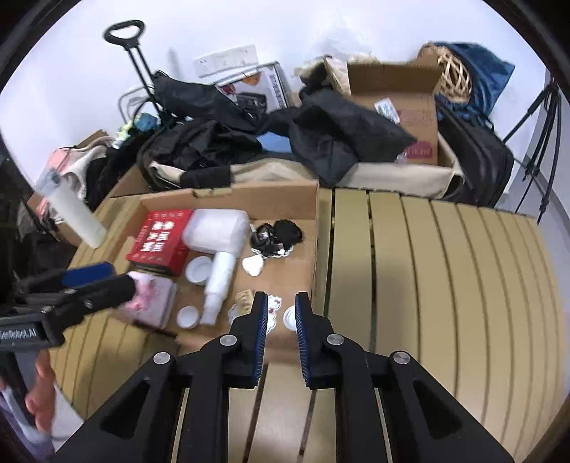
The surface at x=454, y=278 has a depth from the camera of 23.0cm.
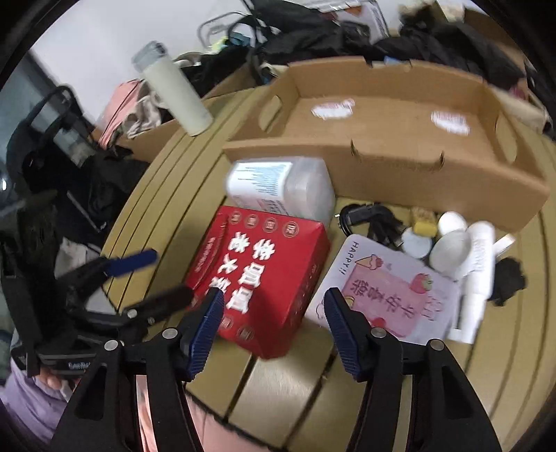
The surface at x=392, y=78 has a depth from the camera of 20.5cm.
